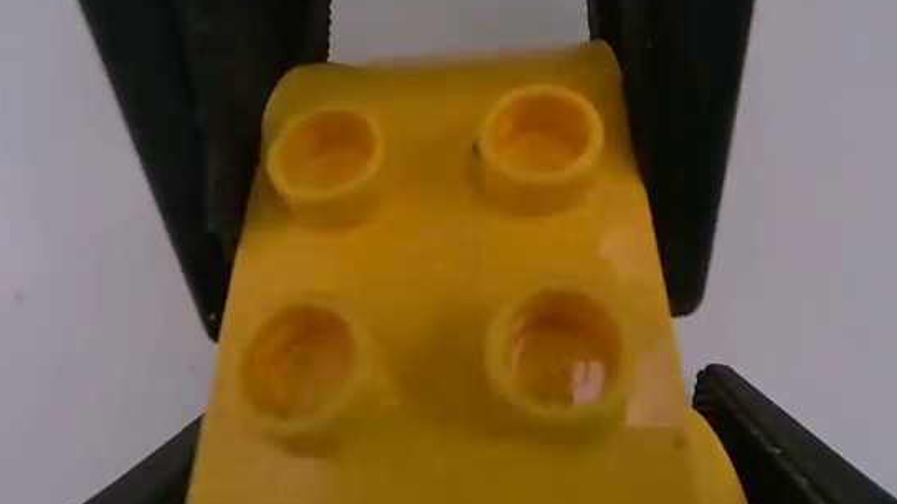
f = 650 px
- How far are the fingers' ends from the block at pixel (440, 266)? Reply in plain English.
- From the fingertips, the distance to the block at pixel (440, 266) comes to 4.7 centimetres.
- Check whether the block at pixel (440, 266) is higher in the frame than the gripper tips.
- Yes.
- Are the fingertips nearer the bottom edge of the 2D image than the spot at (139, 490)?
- No.
